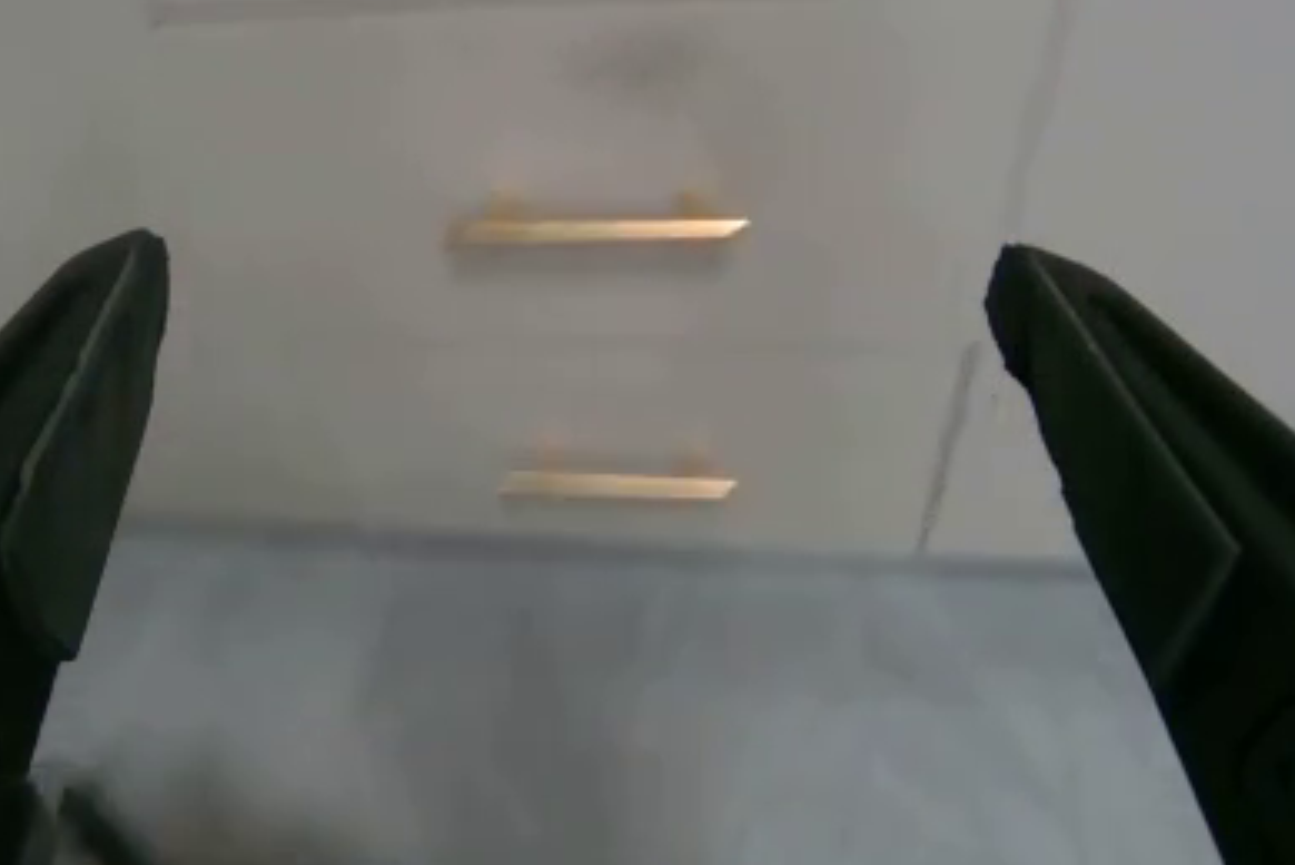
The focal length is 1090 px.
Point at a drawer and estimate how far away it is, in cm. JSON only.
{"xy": [335, 131], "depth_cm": 55.1}
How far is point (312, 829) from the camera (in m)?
0.72
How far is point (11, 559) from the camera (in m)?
0.09
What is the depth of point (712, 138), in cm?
52.1
